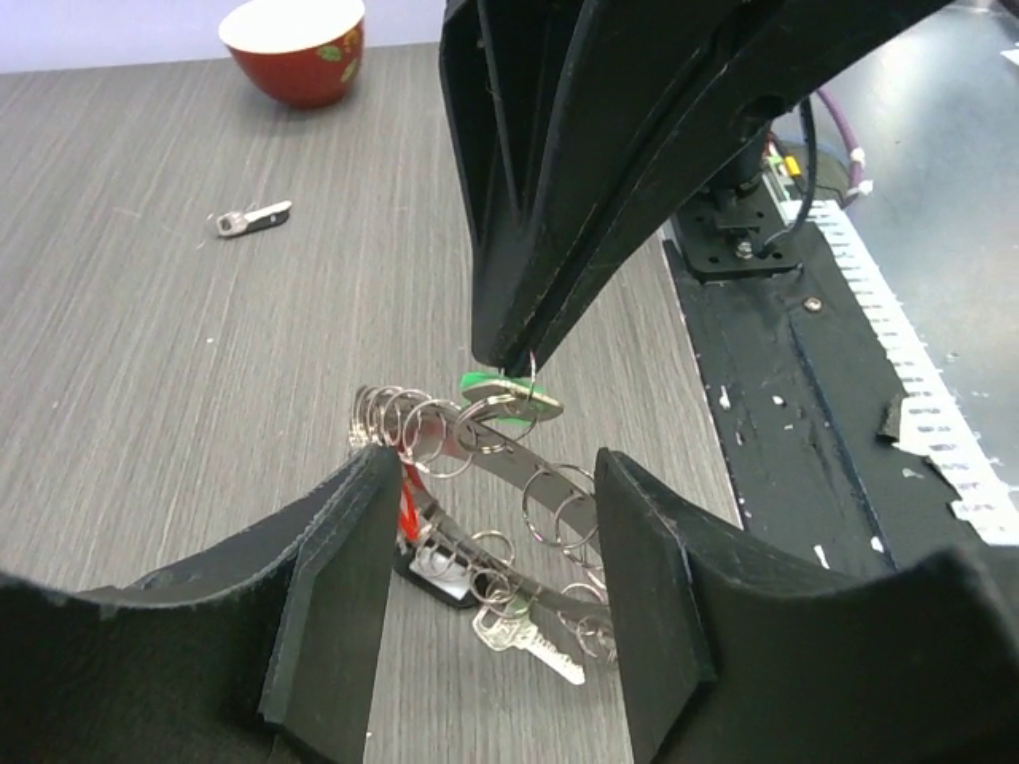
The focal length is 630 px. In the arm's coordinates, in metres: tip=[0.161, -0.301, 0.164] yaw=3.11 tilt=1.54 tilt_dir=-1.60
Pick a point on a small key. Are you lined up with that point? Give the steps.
Small key: at (500, 632)
Where the gripper would land, going straight down: (531, 642)
Error right in the picture ≈ -0.013 m
Error up in the picture ≈ 0.005 m
Picture right, in the arm's axes = (cos(yaw), sin(yaw)) = (cos(3.11), sin(3.11)) = (-1.000, 0.032)
Picture up, in the arm's axes = (-sin(yaw), cos(yaw)) = (-0.032, -1.000)
Move = error right × picture right + error up × picture up = -0.013 × (-1.000, 0.032) + 0.005 × (-0.032, -1.000) = (0.013, -0.005) m
Goal = tip + move = (0.161, -0.301) + (0.013, -0.005) = (0.174, -0.306) m
Distance to move = √(0.013² + (-0.005)²) = 0.014 m
Lined up (within 0.02 m)? 0.014 < 0.02, so yes
